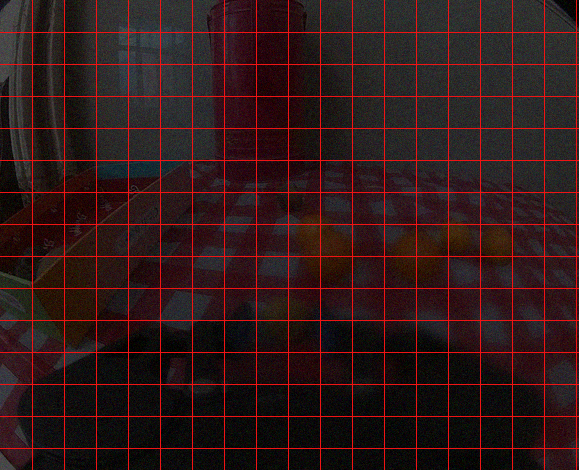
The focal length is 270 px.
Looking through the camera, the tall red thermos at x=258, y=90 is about 0.316 metres away.
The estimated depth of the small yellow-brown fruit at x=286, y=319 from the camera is 0.142 metres.
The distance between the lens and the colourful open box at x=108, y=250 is 0.172 metres.
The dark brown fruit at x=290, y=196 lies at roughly 0.293 metres from the camera.
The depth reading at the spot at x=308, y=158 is 0.511 metres.
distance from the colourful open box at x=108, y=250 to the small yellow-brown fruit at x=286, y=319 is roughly 0.141 metres
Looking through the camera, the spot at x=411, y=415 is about 0.043 metres away.
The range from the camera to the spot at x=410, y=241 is 0.187 metres.
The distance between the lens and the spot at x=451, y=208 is 0.321 metres.
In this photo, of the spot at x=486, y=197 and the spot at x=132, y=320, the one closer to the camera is the spot at x=132, y=320.
